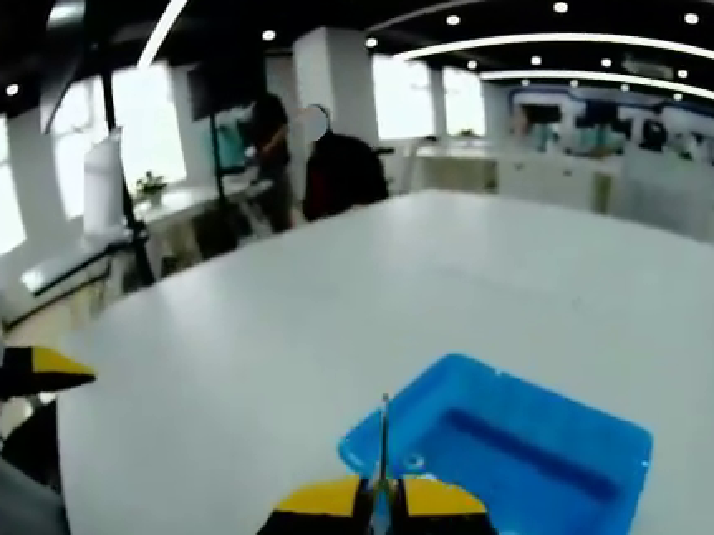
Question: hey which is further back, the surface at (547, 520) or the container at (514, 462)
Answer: the container at (514, 462)

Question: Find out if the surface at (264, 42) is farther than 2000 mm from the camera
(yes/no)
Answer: yes

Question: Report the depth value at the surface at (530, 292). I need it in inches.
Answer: ~17.5 in

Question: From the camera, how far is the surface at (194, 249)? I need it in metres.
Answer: ~2.716 m

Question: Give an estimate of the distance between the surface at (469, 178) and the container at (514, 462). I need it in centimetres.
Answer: ~346.1 cm

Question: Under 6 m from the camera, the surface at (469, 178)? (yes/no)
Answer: yes

